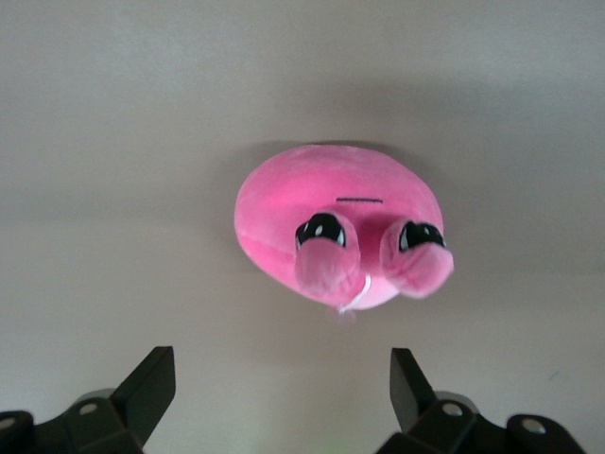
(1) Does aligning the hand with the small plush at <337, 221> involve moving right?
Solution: Yep
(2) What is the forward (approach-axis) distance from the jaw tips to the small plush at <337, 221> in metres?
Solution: 0.090 metres
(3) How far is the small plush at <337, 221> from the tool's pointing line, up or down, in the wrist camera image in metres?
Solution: 0.061 metres up
